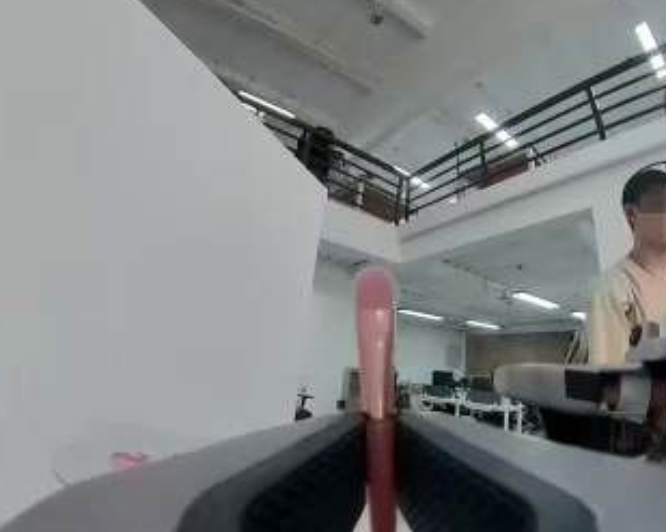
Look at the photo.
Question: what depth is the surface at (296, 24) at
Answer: 16.7 ft

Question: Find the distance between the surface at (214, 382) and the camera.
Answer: 4.3 ft

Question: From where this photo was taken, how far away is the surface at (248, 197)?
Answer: 5.1 ft

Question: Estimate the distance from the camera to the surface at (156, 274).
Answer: 4.2 ft

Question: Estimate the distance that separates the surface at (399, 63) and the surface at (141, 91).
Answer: 18.4 ft

